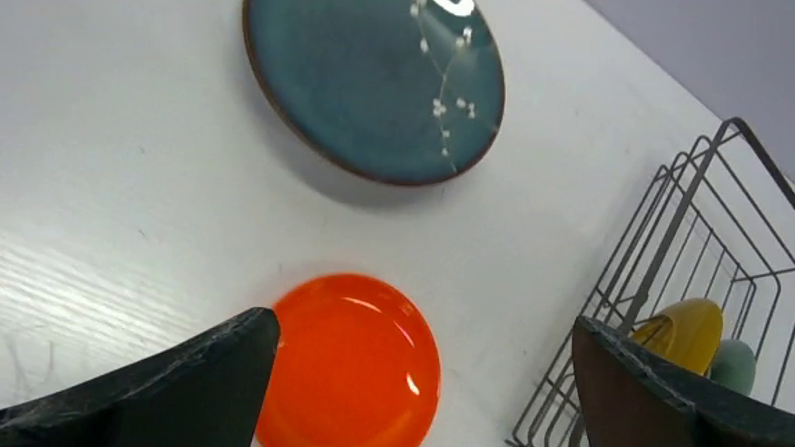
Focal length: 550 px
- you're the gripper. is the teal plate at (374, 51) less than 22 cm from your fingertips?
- No
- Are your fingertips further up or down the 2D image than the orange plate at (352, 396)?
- Up
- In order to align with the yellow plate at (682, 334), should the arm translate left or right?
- Right
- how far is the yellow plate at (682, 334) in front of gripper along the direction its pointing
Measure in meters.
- 0.15 m
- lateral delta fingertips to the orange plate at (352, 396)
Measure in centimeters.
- Left: 6 cm
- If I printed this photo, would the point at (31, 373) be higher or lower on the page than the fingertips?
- Lower
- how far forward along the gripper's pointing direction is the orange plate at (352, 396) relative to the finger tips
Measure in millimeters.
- 96 mm
